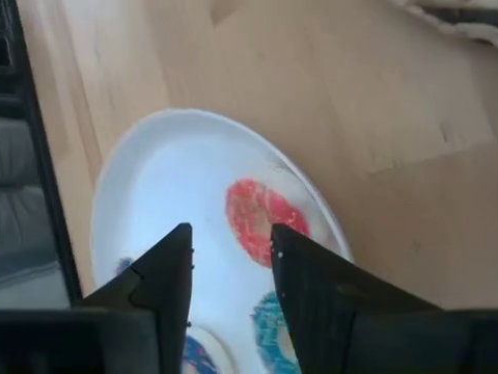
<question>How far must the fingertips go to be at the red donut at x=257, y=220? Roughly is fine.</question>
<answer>0.05 m</answer>
